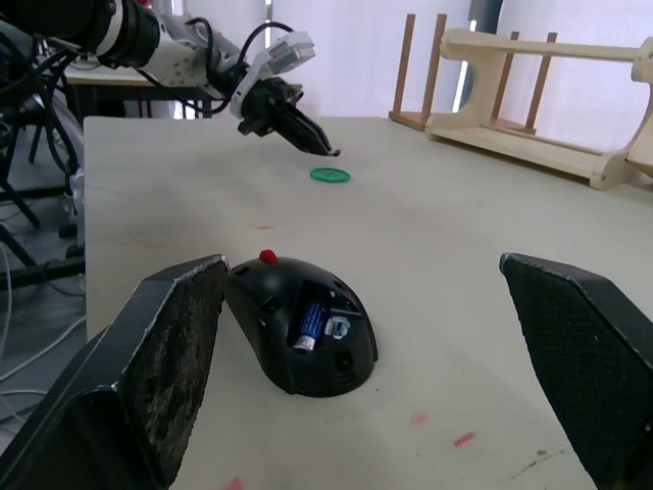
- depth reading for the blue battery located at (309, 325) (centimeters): 19.6
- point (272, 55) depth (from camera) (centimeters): 42.7
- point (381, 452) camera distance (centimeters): 15.9
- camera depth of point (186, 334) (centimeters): 7.5
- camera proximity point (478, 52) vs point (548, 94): point (478, 52)
